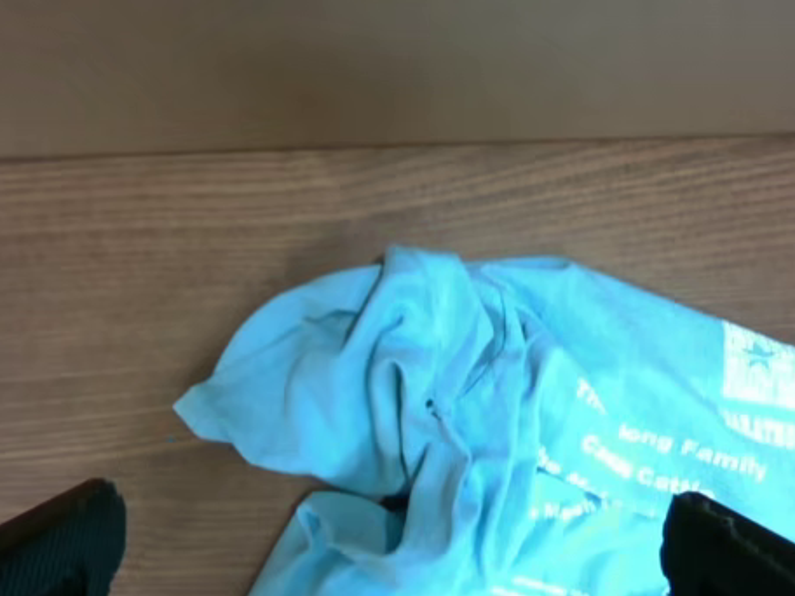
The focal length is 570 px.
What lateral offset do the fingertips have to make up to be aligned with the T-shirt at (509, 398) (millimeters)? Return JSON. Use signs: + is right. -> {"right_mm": 55}
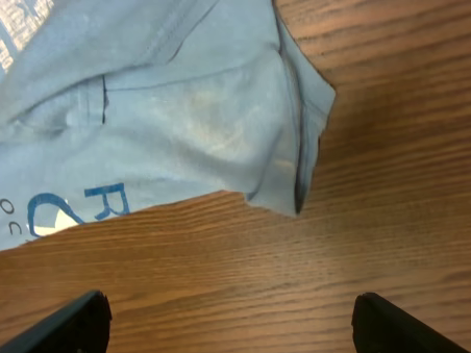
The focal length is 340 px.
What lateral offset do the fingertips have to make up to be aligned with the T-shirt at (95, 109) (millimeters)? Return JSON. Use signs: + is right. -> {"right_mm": -92}
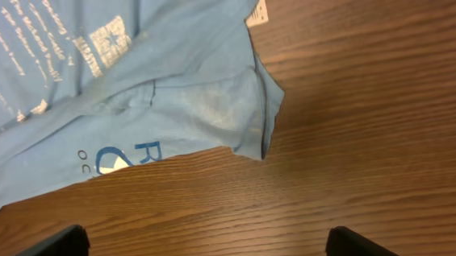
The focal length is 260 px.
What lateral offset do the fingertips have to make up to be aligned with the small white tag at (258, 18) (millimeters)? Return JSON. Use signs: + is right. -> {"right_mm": 49}
